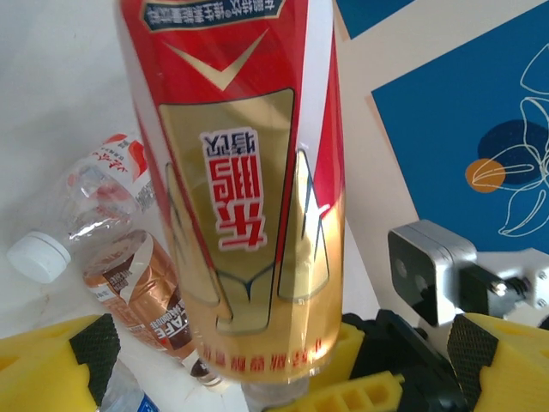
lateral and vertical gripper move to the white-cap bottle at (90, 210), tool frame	left: 12.9 cm, then down: 3.1 cm
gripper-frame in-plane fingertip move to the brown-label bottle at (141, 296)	left: 9.9 cm, then down: 9.3 cm
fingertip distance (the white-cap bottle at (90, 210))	19.0 cm
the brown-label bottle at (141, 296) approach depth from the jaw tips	12.1 cm
